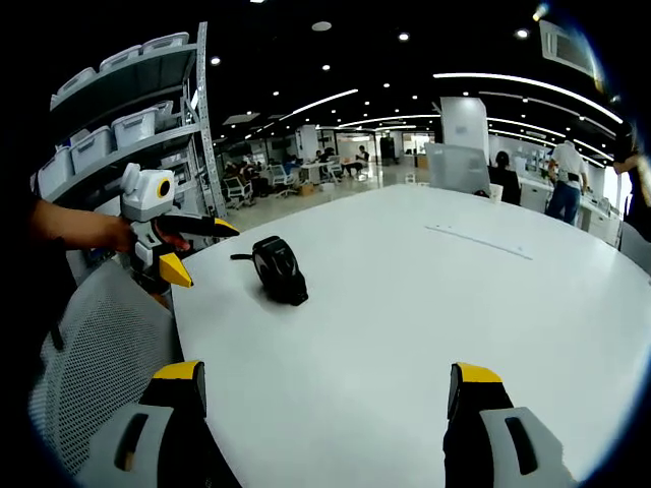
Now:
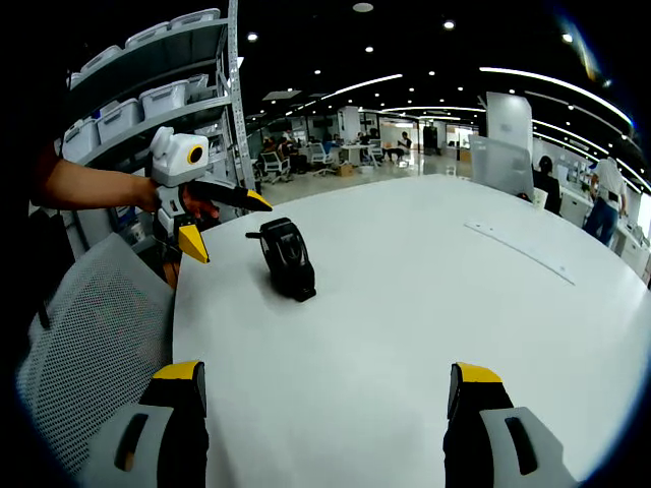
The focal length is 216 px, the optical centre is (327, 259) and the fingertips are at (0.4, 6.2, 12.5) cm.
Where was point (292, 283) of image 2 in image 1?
[288, 290]
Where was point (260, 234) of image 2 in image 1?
[252, 253]
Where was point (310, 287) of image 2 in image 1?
[304, 292]
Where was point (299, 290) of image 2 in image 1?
[294, 295]
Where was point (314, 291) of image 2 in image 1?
[307, 295]
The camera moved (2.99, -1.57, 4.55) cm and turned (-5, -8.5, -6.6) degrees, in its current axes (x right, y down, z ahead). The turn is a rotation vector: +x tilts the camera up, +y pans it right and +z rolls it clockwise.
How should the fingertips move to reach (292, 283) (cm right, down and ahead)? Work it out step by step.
In image 1: (288, 290)
Lens distortion: small
Without the rotation = (288, 290) rotated by (5, 8.5, 6.6) degrees = (318, 268)
Shift in x = 318 − 292 = 26 px
Pixels from centre = 318 − 327 = -9 px
Depth = (focal length × move right − pixels from centre × move ahead) ÷ shift = (216 × 2.99 − (-9) × 4.55) ÷ 26 = (645.84 − (-40.95)) ÷ 26 = 686.79 ÷ 26 = 26.4 cm
Right of the camera = (x − centre x) × depth ÷ focal length = (292 − 327) × 26.4 ÷ 216 = -4.3 cm
Down from the camera = (y − centre y) × depth ÷ focal length = (283 − 259) × 26.4 ÷ 216 = 2.9 cm
Offset = (right, down, depth) − fingertips = (-4.3, 2.9, 26.4) − (0.4, 6.2, 12.5) = (-4.7, -3.3, 13.9) cm
Between the fingers? no
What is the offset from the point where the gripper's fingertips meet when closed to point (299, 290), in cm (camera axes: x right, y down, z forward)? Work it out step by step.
In image 1: (294, 295)
Lens distortion: small
Without the rotation = (294, 295) rotated by (5, 8.5, 6.6) degrees = (324, 273)
Shift in x = 324 − 299 = 25 px
Pixels from centre = 324 − 327 = -3 px
Depth = (focal length × move right − pixels from centre × move ahead) ÷ shift = (216 × 2.99 − (-3) × 4.55) ÷ 25 = (645.84 − (-13.65)) ÷ 25 = 659.49 ÷ 25 = 26.4 cm
Right of the camera = (x − centre x) × depth ÷ focal length = (299 − 327) × 26.4 ÷ 216 = -3.4 cm
Down from the camera = (y − centre y) × depth ÷ focal length = (290 − 259) × 26.4 ÷ 216 = 3.8 cm
Offset = (right, down, depth) − fingertips = (-3.4, 3.8, 26.4) − (0.4, 6.2, 12.5) = (-3.8, -2.4, 13.9) cm
Between the fingers? no
